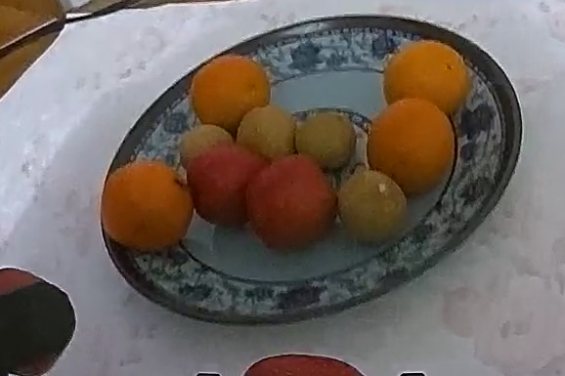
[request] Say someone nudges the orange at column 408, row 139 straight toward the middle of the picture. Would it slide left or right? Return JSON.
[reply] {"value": "left"}
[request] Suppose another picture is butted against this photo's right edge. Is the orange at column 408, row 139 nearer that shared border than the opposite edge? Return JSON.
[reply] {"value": "yes"}
